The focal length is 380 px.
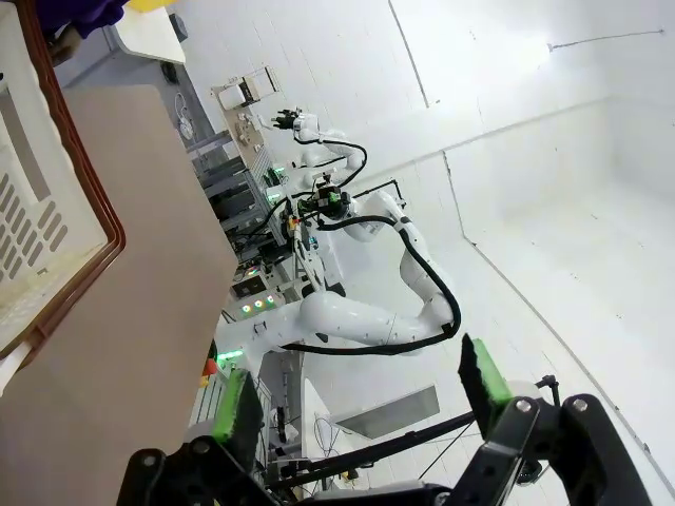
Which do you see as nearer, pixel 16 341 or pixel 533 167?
pixel 16 341

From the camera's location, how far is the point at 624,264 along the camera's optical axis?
10.092 feet

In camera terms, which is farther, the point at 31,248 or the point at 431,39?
the point at 431,39

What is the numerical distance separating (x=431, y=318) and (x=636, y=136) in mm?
4535

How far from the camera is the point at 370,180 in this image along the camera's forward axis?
429.4 cm

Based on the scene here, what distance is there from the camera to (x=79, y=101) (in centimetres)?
53.4

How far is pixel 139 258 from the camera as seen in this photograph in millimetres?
613

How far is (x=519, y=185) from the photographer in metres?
4.35

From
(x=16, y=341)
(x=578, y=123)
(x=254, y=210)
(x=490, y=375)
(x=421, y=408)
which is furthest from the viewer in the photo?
(x=578, y=123)

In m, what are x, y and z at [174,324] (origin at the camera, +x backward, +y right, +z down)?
(-0.654, -0.302, 0.120)

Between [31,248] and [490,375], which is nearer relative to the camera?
[490,375]

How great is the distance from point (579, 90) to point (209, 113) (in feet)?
14.47

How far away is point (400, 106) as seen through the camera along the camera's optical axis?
390.1 cm

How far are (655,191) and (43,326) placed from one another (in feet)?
17.44

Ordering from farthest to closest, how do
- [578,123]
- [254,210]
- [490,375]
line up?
[578,123] → [254,210] → [490,375]

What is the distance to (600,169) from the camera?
4192mm

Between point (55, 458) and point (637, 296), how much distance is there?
12.681ft

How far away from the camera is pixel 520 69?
364.8cm

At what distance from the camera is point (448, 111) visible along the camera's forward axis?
12.871ft

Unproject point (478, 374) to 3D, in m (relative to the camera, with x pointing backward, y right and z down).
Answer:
(-0.120, 0.047, 0.039)

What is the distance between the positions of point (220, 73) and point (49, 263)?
4072mm

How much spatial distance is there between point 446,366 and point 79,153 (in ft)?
10.85

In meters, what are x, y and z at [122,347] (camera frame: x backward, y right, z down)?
(-0.485, -0.313, 0.128)
